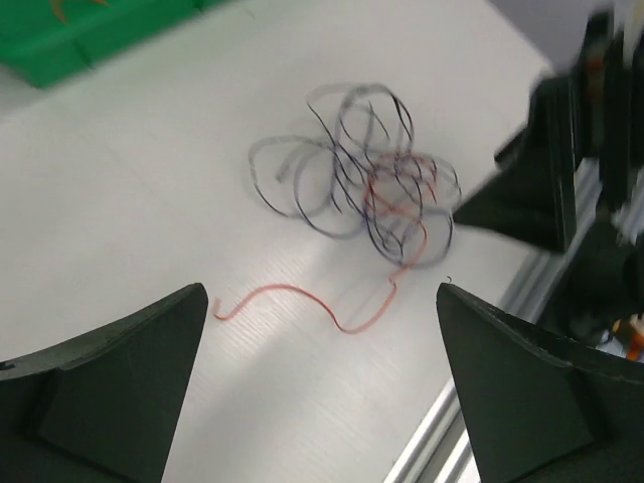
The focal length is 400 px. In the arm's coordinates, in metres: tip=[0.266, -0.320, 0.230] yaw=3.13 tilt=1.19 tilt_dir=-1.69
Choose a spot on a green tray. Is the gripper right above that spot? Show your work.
Green tray: pixel (45, 49)
Where the gripper would land: (260, 334)
Gap right in the image: about -0.185 m
Gap up in the image: about 0.211 m
Image right, in the arm's axes = (cos(yaw), sin(yaw)) = (cos(3.13), sin(3.13)) = (-1.000, 0.012)
Image up, in the arm's axes = (-sin(yaw), cos(yaw)) = (-0.012, -1.000)
Move = gap right * image right + gap up * image up = -0.185 * (-1.000, 0.012) + 0.211 * (-0.012, -1.000) = (0.182, -0.213) m
New position = tip + move = (0.266, -0.320) + (0.182, -0.213) = (0.448, -0.533) m
Length of the move = sqrt(0.182^2 + (-0.213)^2) = 0.280 m
Lined up (within 0.02 m)? 0.280 >= 0.02, so no
